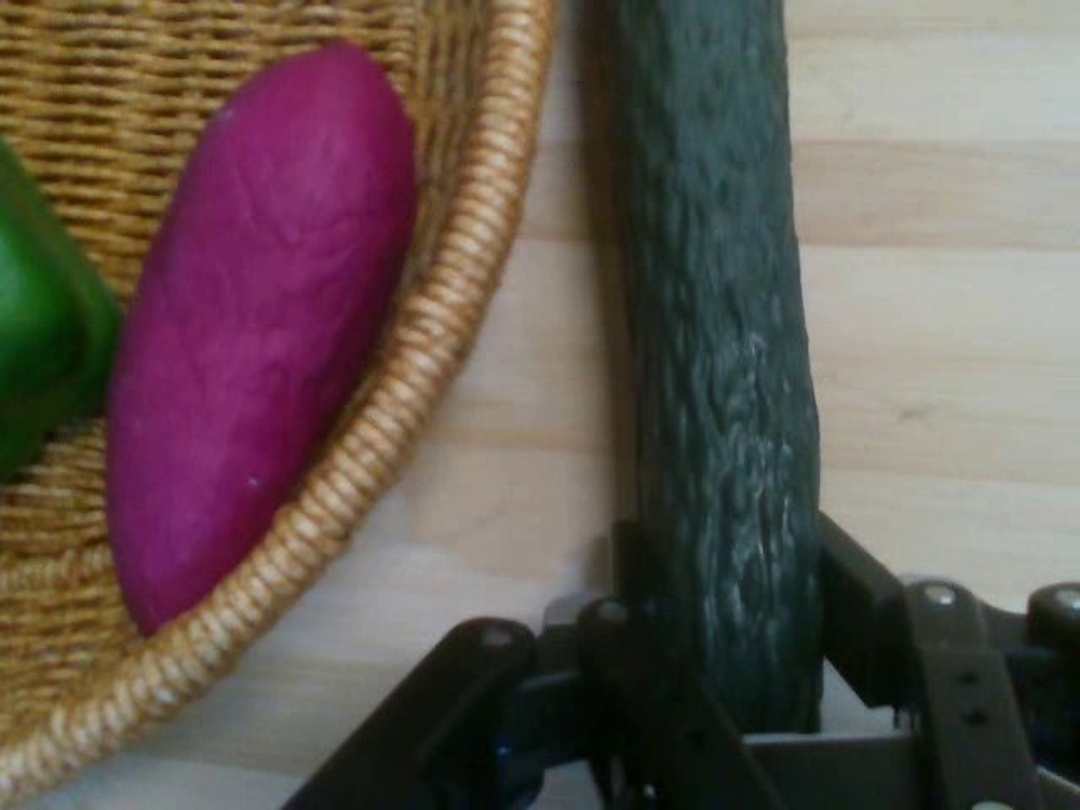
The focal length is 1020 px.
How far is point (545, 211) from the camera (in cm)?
22.6
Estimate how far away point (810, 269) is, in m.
0.22
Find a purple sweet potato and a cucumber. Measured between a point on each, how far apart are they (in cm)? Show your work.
Purple sweet potato: at (255, 338), depth ≈ 18.5 cm
Cucumber: at (718, 338), depth ≈ 16.7 cm
Difference across the image ≈ 8.0 cm
Depth difference = 18.5 - 16.7 = 1.8 cm
Straight-line distance = √(difference across the image² + depth difference²) = √(8.0² + 1.8²) = 8.2 cm
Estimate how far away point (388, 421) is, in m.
0.15
